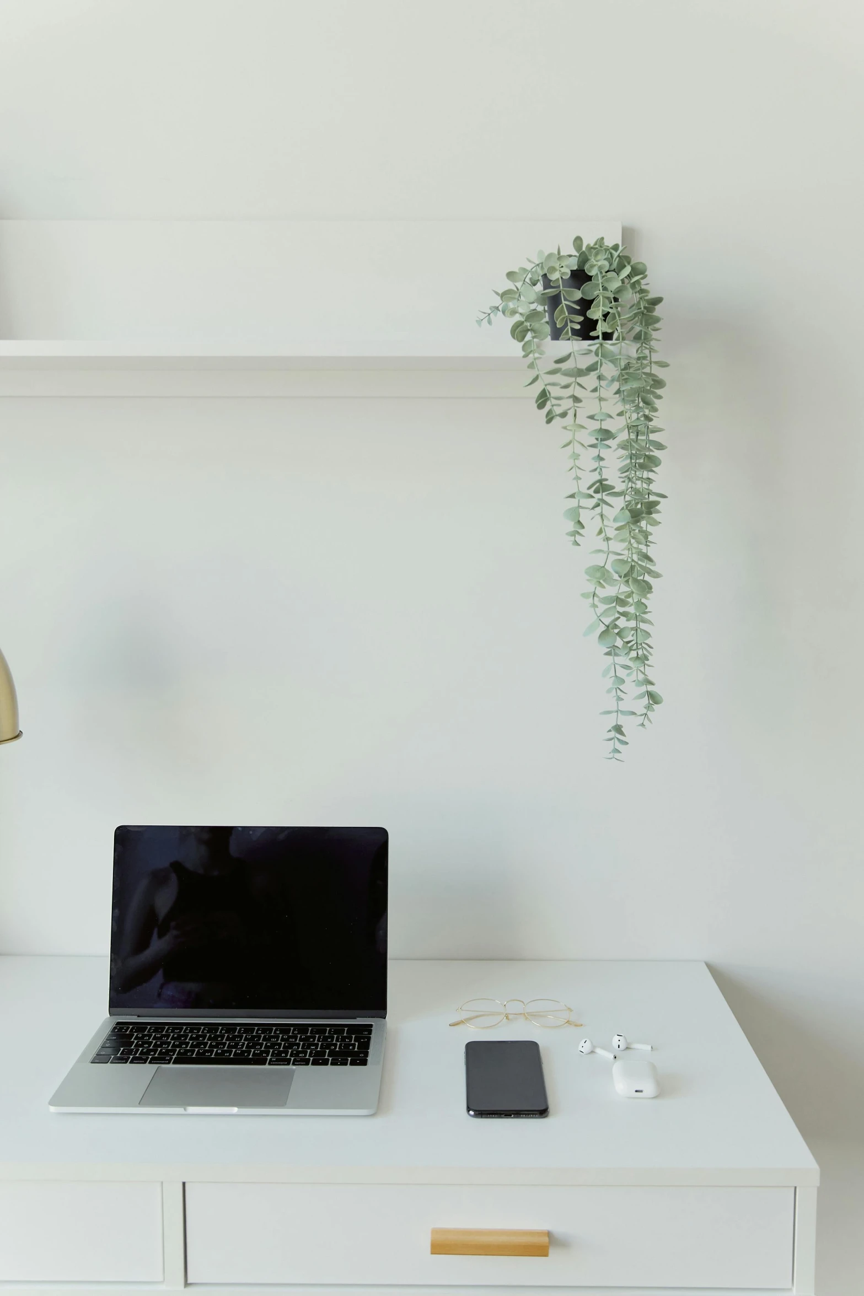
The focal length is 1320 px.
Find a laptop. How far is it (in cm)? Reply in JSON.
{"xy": [241, 973], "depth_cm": 140.4}
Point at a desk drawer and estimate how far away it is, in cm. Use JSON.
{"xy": [414, 1209], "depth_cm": 117.7}
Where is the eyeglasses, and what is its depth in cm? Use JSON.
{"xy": [505, 1012], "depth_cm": 141.5}
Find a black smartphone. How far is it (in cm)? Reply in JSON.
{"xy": [504, 1079], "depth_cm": 127.1}
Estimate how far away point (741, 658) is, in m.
1.523
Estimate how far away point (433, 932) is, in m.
1.564
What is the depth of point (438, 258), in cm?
146.9
